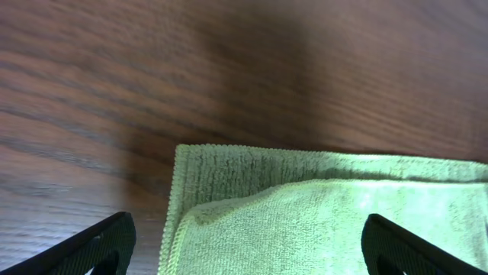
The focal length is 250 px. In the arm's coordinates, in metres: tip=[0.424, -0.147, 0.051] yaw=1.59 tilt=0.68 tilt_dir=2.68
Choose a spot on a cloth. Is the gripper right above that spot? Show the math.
Cloth: at (248, 228)
Where the gripper would land: (212, 207)
Offset right in the image ~ 0.023 m
Offset up in the image ~ -0.013 m
Image right, in the arm's axes = (cos(yaw), sin(yaw)) = (cos(1.59), sin(1.59)) = (-0.019, 1.000)
Image up, in the arm's axes = (-sin(yaw), cos(yaw)) = (-1.000, -0.019)
Move = offset right * image right + offset up * image up = 0.023 * (-0.019, 1.000) + (-0.013) * (-1.000, -0.019) = (0.013, 0.023) m
New position = tip + move = (0.424, -0.147) + (0.013, 0.023) = (0.437, -0.124) m
Length of the move = sqrt(0.013**2 + 0.023**2) = 0.026 m
Lined up (within 0.02 m)? 0.026 >= 0.02, so no
